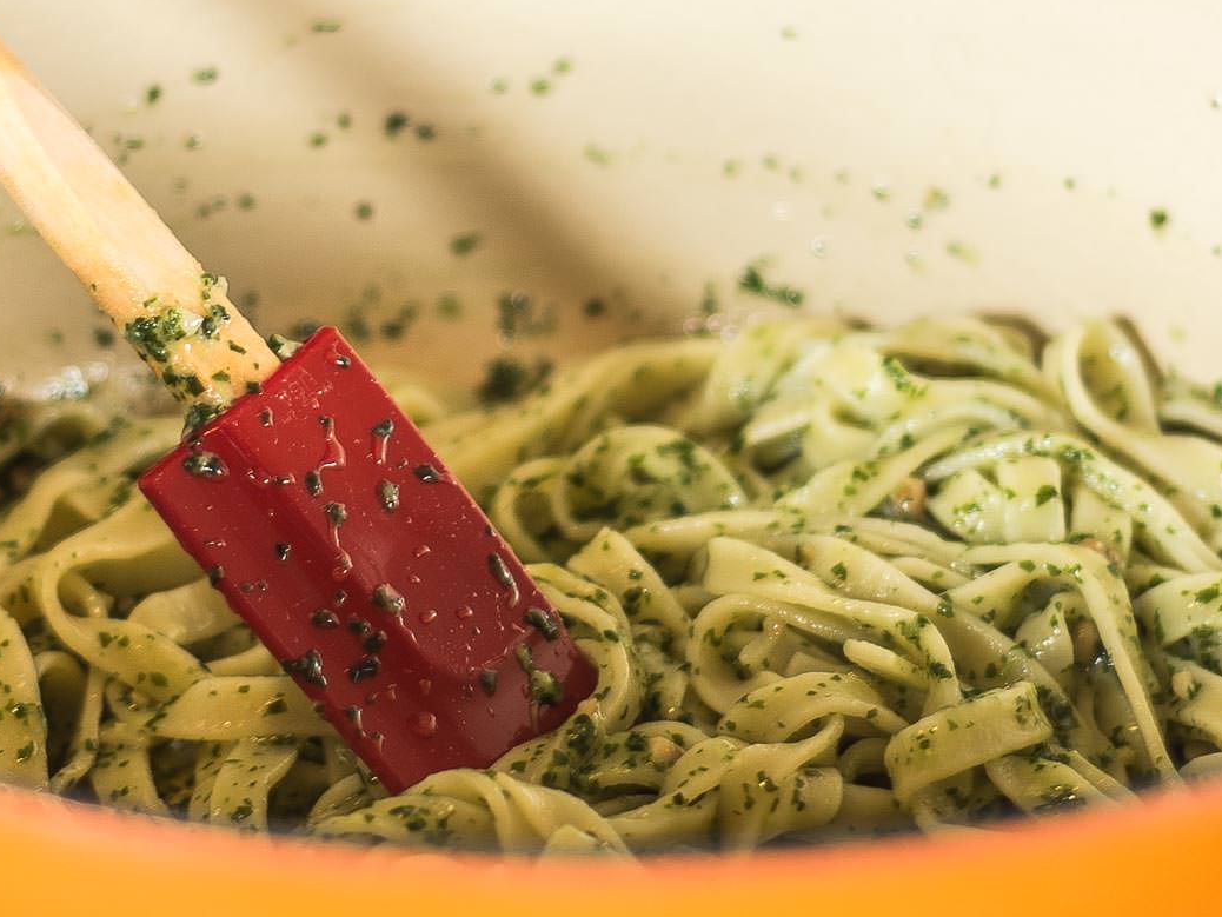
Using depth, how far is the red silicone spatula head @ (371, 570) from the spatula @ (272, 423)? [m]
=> 0.025 metres
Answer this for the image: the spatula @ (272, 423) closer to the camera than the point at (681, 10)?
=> yes
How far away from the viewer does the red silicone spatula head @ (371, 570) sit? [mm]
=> 471 millimetres
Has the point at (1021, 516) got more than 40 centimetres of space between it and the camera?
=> yes
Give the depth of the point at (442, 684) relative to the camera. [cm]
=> 47.7 centimetres
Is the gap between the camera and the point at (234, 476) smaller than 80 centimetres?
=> yes
